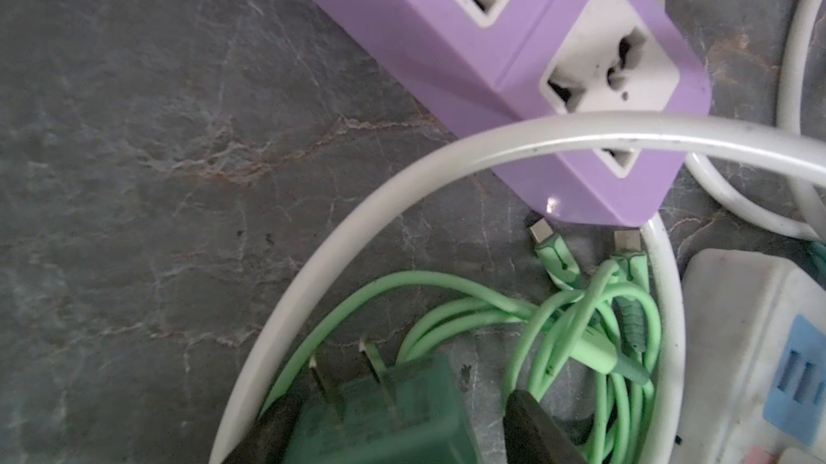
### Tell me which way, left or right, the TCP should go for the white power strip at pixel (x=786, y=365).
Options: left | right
right

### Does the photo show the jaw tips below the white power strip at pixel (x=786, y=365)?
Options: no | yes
yes

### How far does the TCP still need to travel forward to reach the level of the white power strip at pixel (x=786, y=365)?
2.1 centimeters

